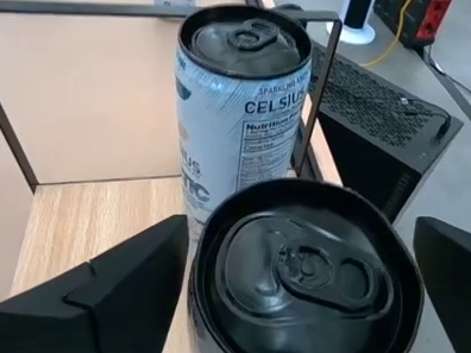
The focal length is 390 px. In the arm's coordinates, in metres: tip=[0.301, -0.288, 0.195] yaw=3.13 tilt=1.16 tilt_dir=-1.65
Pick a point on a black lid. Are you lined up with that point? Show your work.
Black lid: at (303, 272)
Spot straight below the gripper: (303, 232)
Error right in the image ≈ -0.002 m
Error up in the image ≈ -0.014 m
Image right, in the arm's axes = (cos(yaw), sin(yaw)) = (cos(3.13), sin(3.13)) = (-1.000, 0.012)
Image up, in the arm's axes = (-sin(yaw), cos(yaw)) = (-0.012, -1.000)
Move = error right · image right + error up · image up = -0.002 · (-1.000, 0.012) + (-0.014) · (-0.012, -1.000) = (0.002, 0.014) m
New position = tip + move = (0.301, -0.288) + (0.002, 0.014) = (0.303, -0.274) m
Distance to move = √(0.002² + 0.014²) = 0.014 m
Lined up (within 0.02 m)? 0.014 < 0.02, so yes
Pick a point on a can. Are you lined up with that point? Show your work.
Can: at (243, 62)
Spot straight below the gripper: (303, 232)
Error right in the image ≈ -0.022 m
Error up in the image ≈ 0.068 m
Image right, in the arm's axes = (cos(yaw), sin(yaw)) = (cos(3.13), sin(3.13)) = (-1.000, 0.012)
Image up, in the arm's axes = (-sin(yaw), cos(yaw)) = (-0.012, -1.000)
Move = error right · image right + error up · image up = -0.022 · (-1.000, 0.012) + 0.068 · (-0.012, -1.000) = (0.021, -0.068) m
New position = tip + move = (0.301, -0.288) + (0.021, -0.068) = (0.322, -0.356) m
Distance to move = √(0.021² + (-0.068)²) = 0.071 m
Lined up (within 0.02 m)? 0.071 ≥ 0.02, so no
